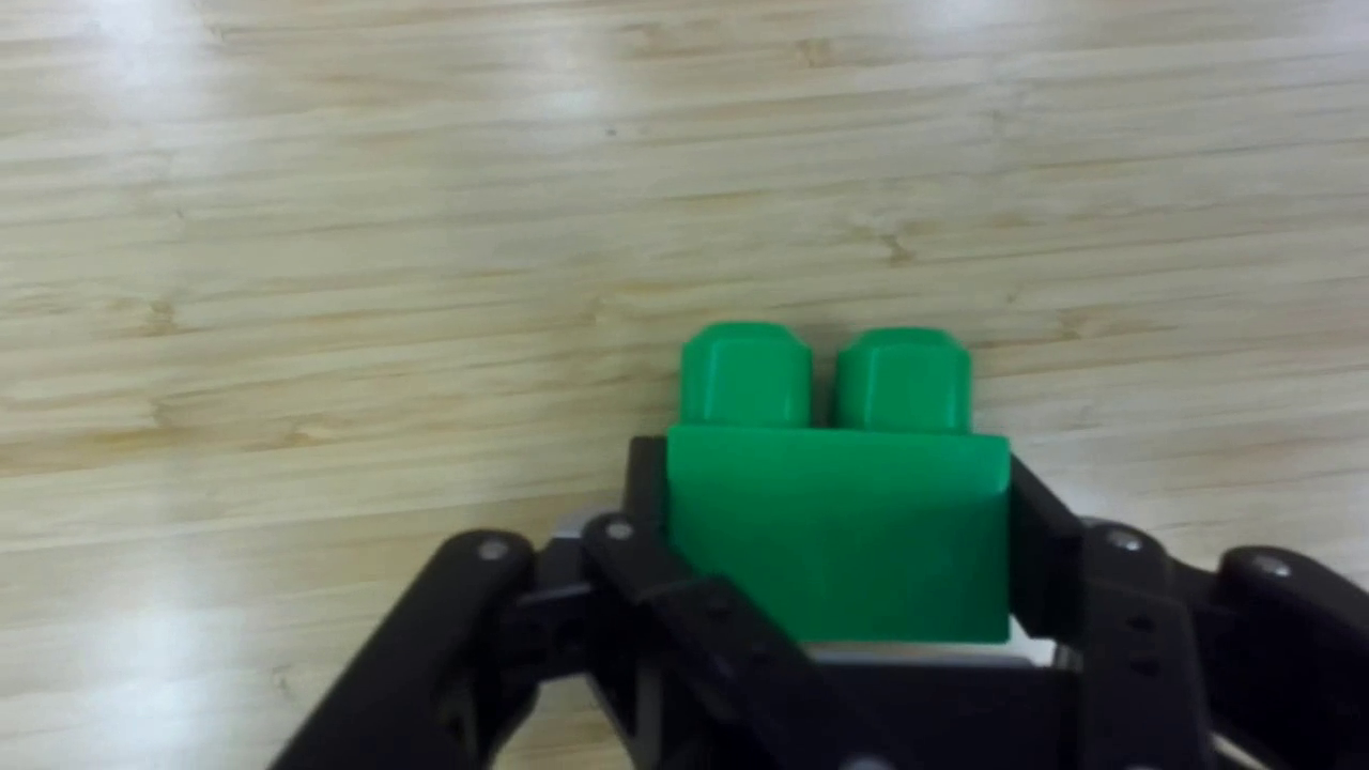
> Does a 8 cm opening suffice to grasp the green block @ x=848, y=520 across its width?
yes
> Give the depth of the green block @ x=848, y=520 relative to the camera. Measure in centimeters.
14.1
